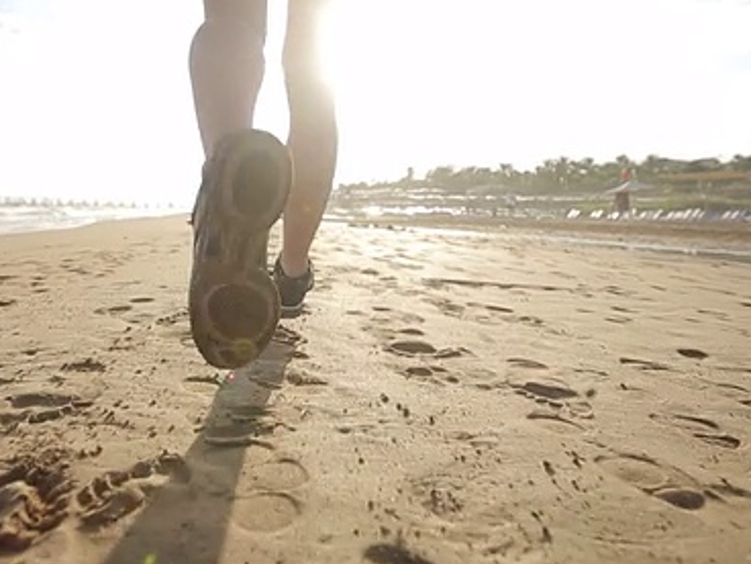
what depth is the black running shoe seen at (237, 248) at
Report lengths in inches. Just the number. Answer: 30.1
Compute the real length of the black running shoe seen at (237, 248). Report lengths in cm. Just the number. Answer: 26.5
